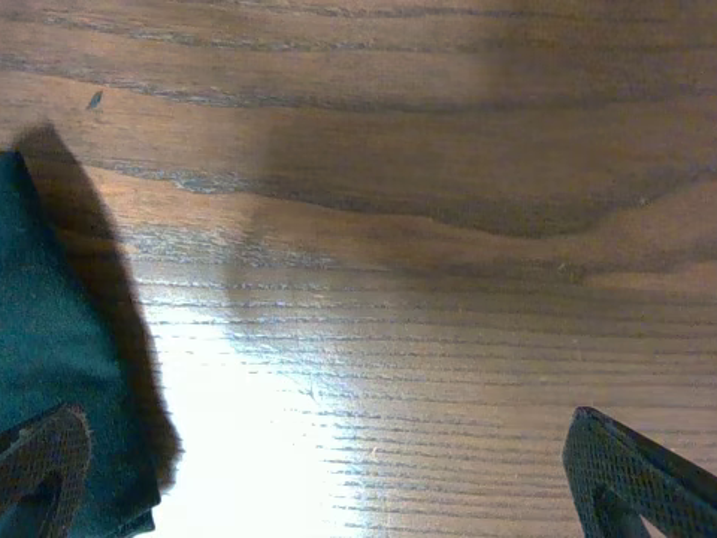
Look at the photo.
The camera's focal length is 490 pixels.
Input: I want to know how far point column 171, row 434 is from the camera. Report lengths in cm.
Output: ~15.0 cm.
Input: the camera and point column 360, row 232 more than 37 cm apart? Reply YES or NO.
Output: NO.
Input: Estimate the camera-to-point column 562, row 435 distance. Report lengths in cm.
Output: ~15.7 cm.
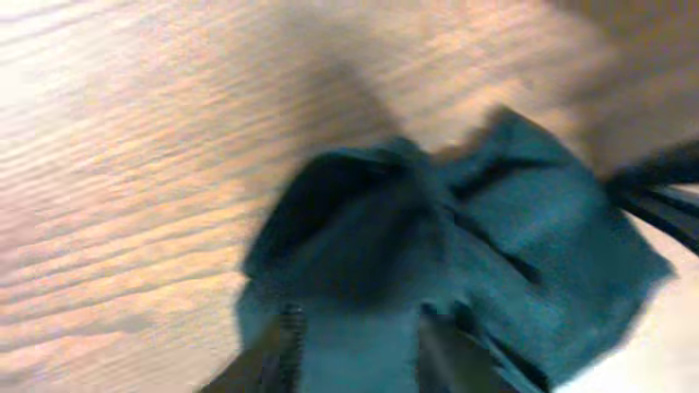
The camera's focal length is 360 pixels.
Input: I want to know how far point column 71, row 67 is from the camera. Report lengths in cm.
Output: ~22.2 cm.
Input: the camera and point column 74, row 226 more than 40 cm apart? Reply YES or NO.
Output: NO.
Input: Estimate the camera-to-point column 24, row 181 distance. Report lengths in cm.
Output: ~22.1 cm.
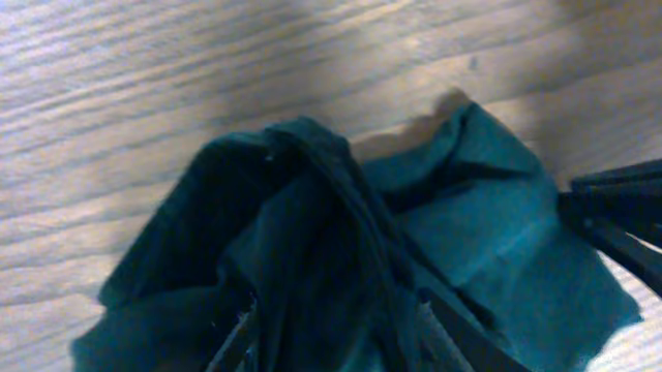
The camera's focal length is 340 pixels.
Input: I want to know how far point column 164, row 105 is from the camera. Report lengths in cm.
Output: ~14.4 cm.
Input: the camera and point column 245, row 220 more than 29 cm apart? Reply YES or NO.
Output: NO.
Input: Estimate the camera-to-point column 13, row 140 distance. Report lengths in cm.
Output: ~14.1 cm.
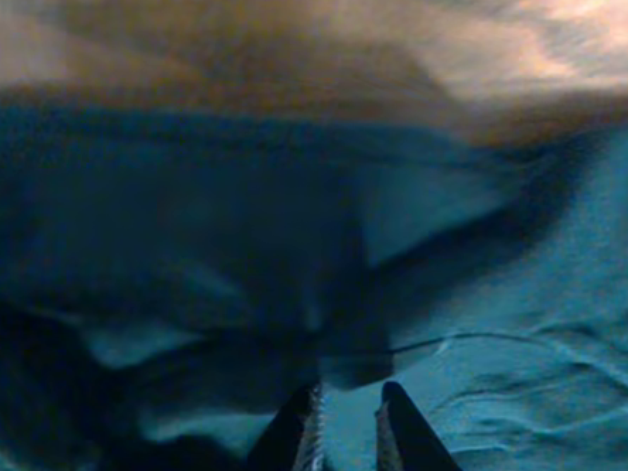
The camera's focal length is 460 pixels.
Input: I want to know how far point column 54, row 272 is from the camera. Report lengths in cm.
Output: ~11.2 cm.
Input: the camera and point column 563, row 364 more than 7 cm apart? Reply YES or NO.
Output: YES.
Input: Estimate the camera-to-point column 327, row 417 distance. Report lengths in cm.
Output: ~13.9 cm.
